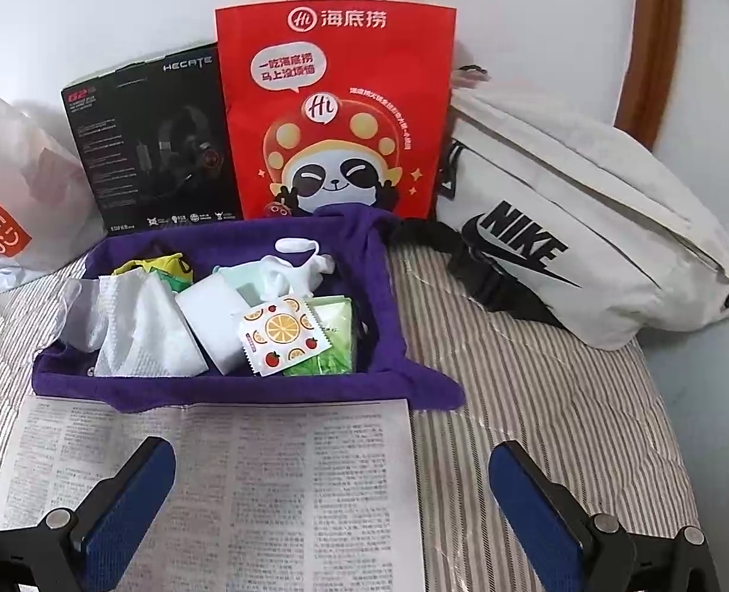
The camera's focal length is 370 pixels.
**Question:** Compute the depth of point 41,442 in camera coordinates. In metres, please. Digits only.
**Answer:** 0.216

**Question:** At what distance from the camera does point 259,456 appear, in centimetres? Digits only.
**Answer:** 24.2

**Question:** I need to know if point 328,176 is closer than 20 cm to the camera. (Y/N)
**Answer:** N.

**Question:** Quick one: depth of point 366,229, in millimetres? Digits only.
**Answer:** 379

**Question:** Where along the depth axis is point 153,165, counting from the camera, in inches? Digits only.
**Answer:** 14.6

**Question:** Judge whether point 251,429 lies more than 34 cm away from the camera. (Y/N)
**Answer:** N.

